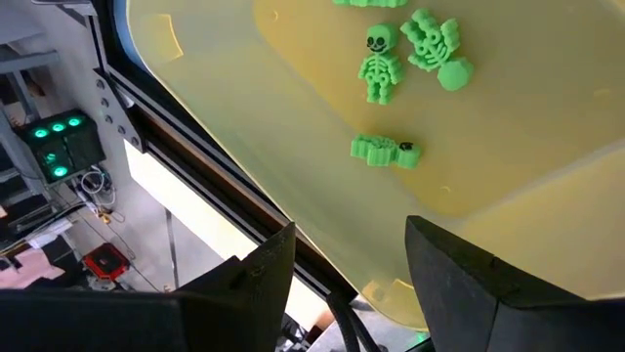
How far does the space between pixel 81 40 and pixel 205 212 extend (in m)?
2.450

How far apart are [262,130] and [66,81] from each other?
3.242 meters

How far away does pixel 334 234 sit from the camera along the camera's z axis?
15.2cm

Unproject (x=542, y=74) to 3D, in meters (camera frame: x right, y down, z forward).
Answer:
(0.087, -0.040, 0.119)

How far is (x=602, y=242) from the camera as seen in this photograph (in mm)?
96

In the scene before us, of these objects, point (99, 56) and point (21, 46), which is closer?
point (99, 56)

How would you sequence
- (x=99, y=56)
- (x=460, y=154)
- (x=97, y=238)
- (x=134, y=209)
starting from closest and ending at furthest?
(x=460, y=154), (x=99, y=56), (x=134, y=209), (x=97, y=238)

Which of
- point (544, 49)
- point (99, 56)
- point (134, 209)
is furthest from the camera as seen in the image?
point (134, 209)

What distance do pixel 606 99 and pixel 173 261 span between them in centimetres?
381.5

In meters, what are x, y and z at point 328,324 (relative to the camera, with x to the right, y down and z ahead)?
(0.014, 0.149, 0.324)

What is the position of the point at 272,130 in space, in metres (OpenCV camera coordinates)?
(-0.022, -0.025, 0.162)

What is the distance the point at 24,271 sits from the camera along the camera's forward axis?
346.8cm

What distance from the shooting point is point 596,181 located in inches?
4.63

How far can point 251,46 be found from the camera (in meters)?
0.180

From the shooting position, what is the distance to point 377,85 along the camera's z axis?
0.150m

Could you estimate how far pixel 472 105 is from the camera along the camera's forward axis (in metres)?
0.139

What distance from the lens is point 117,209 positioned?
360.4 cm

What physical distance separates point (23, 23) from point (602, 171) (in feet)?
11.144

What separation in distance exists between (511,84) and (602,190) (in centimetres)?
5.1

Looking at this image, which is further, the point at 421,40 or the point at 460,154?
the point at 460,154

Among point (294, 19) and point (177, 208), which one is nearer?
point (294, 19)

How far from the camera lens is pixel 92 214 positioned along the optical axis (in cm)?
382.7

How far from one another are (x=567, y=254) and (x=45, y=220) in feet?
15.210
